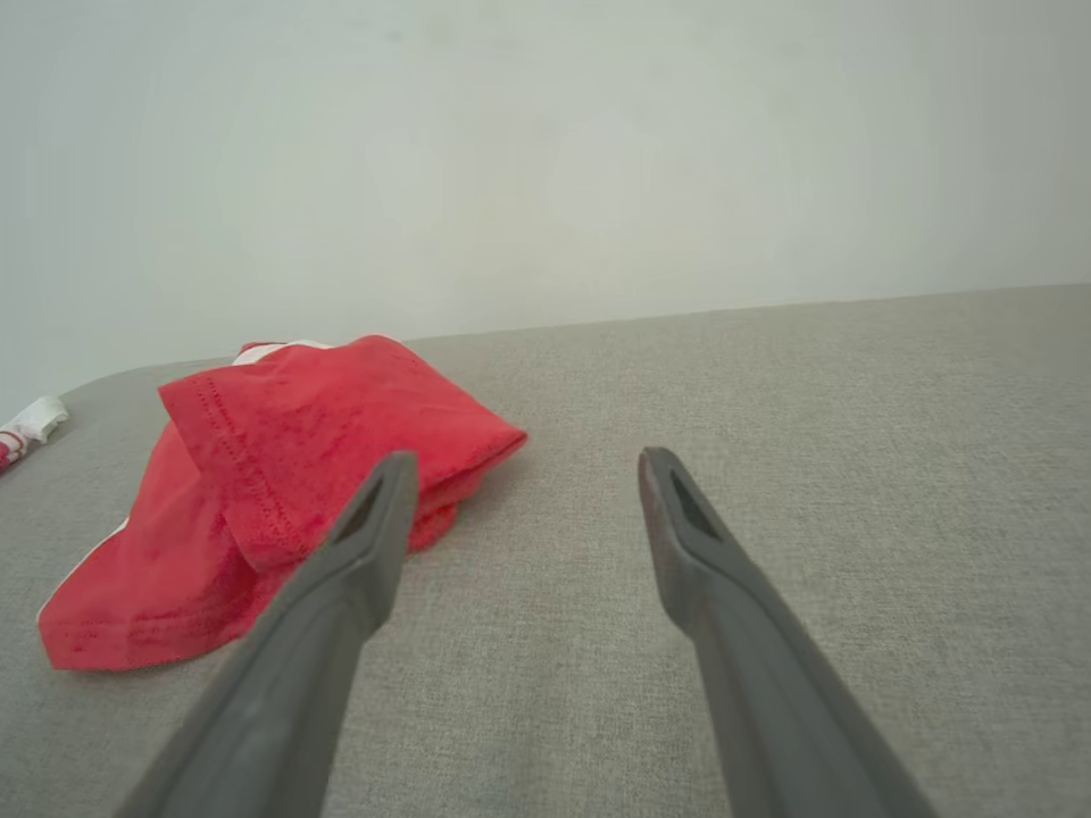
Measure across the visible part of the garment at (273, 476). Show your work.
Physical size ≈ 19.6 cm
Opposite edges: (69, 575), (459, 387)
Size in pixels = √((459 - 69)² + (575 - 387)²) = 433 px
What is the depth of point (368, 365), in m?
0.252
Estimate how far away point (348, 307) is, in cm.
67.8
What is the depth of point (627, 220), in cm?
56.9
